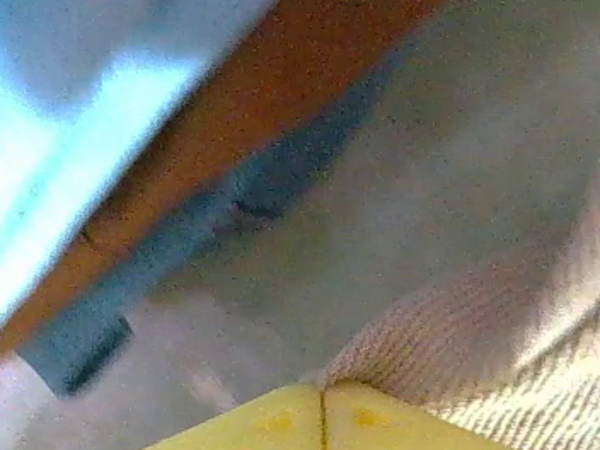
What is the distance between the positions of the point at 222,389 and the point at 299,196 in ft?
0.240

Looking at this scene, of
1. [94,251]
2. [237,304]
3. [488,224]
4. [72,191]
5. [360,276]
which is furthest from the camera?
[237,304]

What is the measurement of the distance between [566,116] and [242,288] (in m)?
0.108

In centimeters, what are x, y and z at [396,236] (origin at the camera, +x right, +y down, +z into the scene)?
(2.6, 0.3, 18.2)

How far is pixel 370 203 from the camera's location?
0.184 metres

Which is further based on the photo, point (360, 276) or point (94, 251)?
point (360, 276)

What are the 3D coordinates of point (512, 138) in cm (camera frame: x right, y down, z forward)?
(5.3, -2.1, 16.2)

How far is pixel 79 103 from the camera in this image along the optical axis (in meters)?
0.086

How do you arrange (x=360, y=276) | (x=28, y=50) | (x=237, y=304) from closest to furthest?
(x=28, y=50), (x=360, y=276), (x=237, y=304)

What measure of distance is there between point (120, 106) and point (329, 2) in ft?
0.137

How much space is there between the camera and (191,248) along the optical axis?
16.0 cm

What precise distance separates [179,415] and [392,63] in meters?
0.139

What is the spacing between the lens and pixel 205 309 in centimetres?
21.9

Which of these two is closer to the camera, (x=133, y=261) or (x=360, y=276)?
(x=133, y=261)

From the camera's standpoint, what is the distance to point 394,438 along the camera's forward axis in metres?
0.076

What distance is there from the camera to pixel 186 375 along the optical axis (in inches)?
8.96

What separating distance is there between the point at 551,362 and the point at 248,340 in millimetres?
98

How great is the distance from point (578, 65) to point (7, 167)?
0.126 meters

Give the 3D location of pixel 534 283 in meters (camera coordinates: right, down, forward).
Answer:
(0.053, 0.013, 0.150)

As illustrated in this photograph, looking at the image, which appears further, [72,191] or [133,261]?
[133,261]

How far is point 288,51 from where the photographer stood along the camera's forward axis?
0.385ft

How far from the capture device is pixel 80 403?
0.256 meters

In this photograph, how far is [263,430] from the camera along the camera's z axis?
79mm
